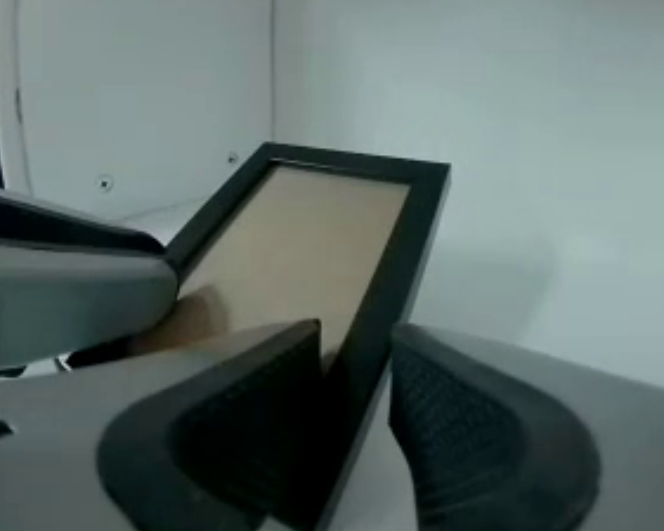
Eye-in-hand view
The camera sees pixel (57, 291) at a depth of 3.7 inches.
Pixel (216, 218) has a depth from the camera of 6.0 inches.
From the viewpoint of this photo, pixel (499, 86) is 8.4 inches away.
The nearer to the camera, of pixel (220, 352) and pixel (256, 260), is pixel (220, 352).
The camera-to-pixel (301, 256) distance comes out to 5.5 inches.
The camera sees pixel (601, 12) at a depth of 5.9 inches.
